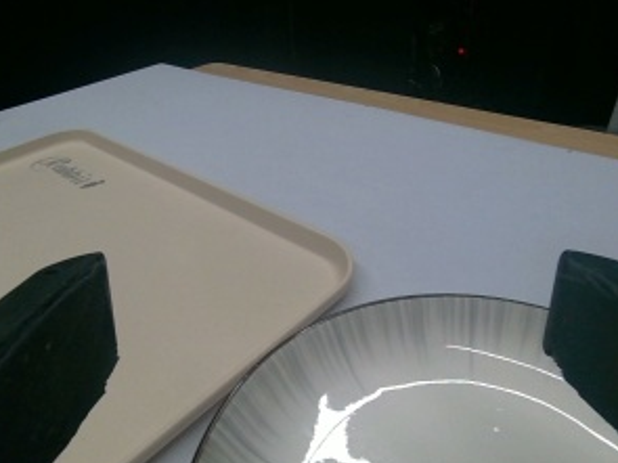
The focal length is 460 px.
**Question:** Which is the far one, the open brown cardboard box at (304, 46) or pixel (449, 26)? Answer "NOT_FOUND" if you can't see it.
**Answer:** NOT_FOUND

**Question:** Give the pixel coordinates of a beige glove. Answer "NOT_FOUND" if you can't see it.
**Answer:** NOT_FOUND

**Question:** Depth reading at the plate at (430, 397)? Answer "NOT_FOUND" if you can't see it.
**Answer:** 189 mm

